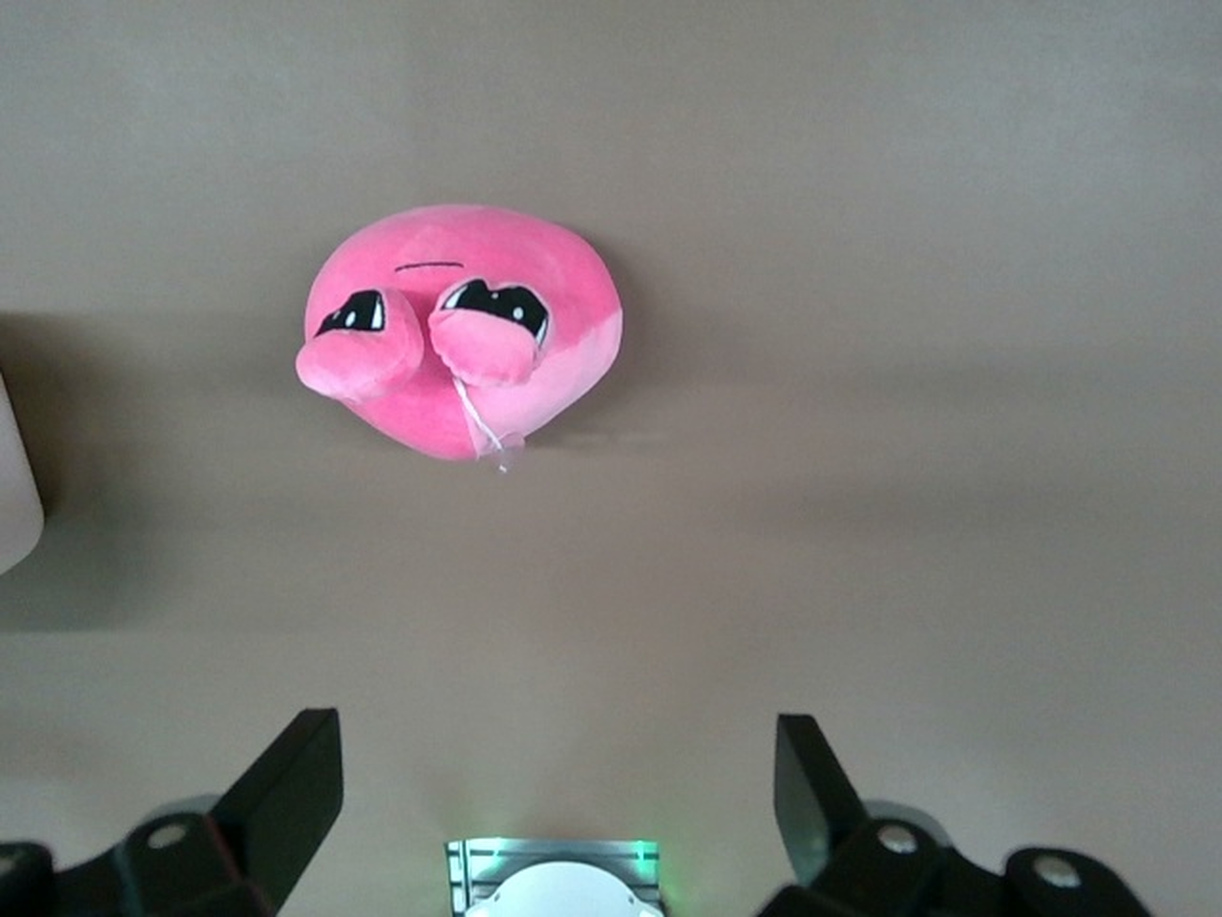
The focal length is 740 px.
Am I right that the toy near <461, 323> is wider than 10 in? Answer: No
Estimate depth: the toy near <461, 323>. In inches, please. Reply in plain English. Answer: The toy near <461, 323> sits about 12.9 in away.
